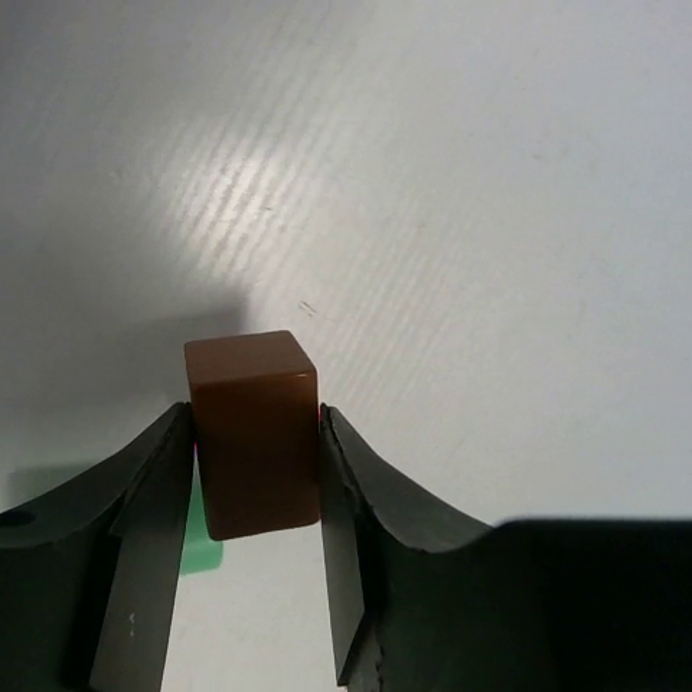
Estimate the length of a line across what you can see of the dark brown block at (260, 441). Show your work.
Actual size ≈ 5.0 cm
Endpoints: (247, 336), (271, 529)
Size in pixels = sqrt((271 - 247)^2 + (529 - 336)^2) = 194 px
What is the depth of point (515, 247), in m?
0.203
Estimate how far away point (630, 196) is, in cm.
21.1
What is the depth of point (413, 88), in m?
0.172
